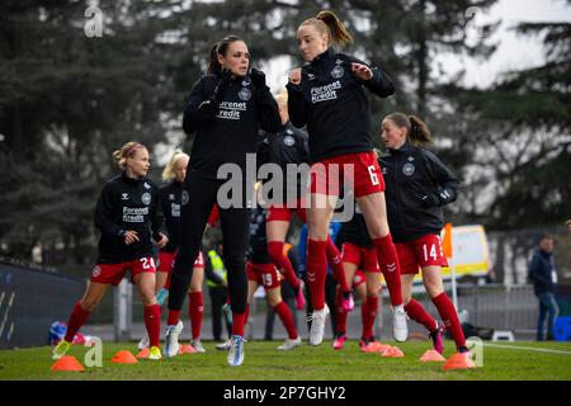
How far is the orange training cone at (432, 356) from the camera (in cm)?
1665.6
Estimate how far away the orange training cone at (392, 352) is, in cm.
1923.4
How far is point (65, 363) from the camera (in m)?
14.375
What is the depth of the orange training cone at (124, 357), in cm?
1687.5
